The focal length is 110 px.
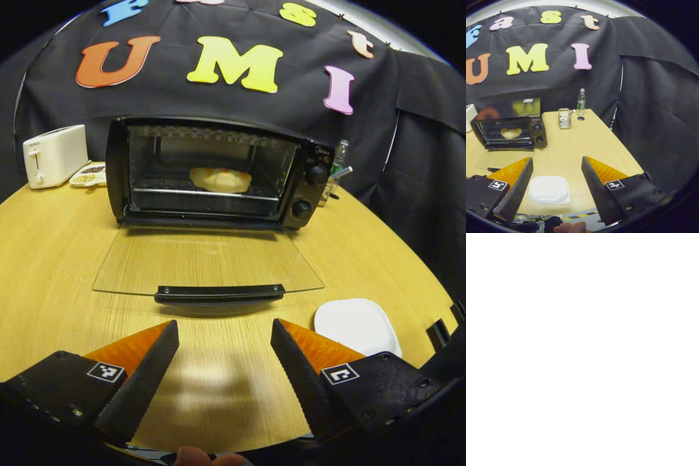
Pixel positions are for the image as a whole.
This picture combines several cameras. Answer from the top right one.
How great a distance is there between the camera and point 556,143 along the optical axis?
0.504 metres

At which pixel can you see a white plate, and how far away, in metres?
[549,190], 0.263 metres

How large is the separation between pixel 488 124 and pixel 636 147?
127.8 centimetres

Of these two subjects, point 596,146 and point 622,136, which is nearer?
point 596,146

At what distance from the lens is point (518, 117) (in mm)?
348

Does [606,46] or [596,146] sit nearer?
[596,146]

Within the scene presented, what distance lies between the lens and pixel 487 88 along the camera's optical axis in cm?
55.8

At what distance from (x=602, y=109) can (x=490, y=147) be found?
109.9 cm

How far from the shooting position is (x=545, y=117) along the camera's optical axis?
0.751 m

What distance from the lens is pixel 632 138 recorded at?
1025 mm

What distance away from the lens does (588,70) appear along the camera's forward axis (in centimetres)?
90.2

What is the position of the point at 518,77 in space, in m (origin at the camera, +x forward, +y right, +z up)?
(0.687, -0.505, 0.379)

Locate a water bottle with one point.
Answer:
(581,101)

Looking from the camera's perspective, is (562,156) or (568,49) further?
(568,49)

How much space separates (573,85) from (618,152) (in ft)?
2.391

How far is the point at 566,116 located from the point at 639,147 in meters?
0.849

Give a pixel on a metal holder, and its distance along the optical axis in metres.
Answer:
[564, 118], 0.647 metres

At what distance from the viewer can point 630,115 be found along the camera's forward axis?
1.053 m

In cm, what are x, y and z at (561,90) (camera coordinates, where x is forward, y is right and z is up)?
(89.5, -18.2, 26.2)

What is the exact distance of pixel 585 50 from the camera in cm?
80.0
